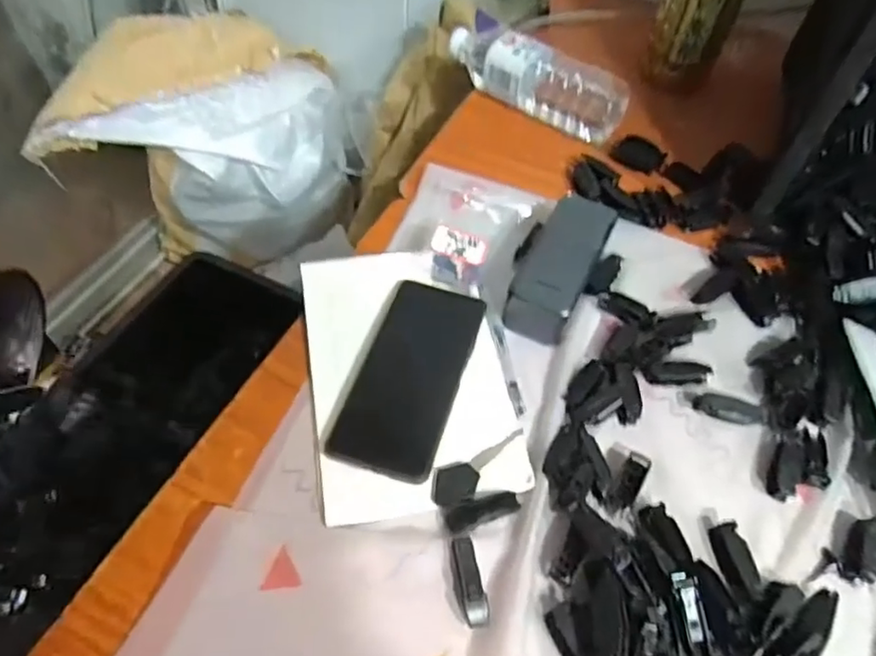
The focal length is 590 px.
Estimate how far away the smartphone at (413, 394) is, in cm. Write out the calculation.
Opposite edges: (437, 287), (372, 471)
Real span across the line of sight ≈ 15.3 cm
Span in the image = sqrt((437 - 372)^2 + (471 - 287)^2) = 195 px
Distance from the camera = focal length * real span / span in the image = 590 * 15.3 / 195 = 46.3 cm
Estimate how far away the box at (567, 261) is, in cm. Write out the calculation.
Opposite edges: (588, 199), (522, 335)
Real span across the line of sight ≈ 13.0 cm
Span in the image = sqrt((588 - 522)^2 + (335 - 199)^2) = 151 px
Distance from the camera = focal length * real span / span in the image = 590 * 13.0 / 151 = 50.8 cm
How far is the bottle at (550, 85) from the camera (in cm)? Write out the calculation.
Opposite edges: (450, 37), (622, 120)
Real span across the line of sight ≈ 20.9 cm
Span in the image = sqrt((622 - 450)^2 + (120 - 37)^2) = 191 px
Distance from the camera = focal length * real span / span in the image = 590 * 20.9 / 191 = 64.6 cm
